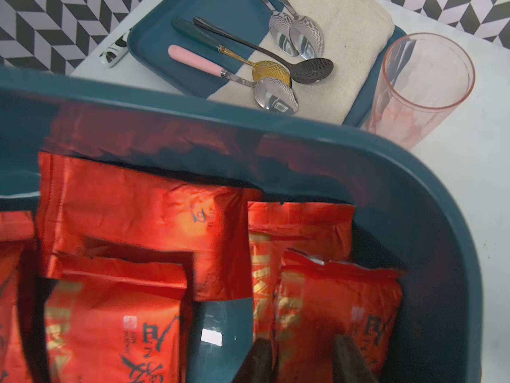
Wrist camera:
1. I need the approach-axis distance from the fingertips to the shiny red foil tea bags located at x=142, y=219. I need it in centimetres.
That'd be 3.0 centimetres.
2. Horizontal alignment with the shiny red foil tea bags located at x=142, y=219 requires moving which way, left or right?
The shiny red foil tea bags located at x=142, y=219? left.
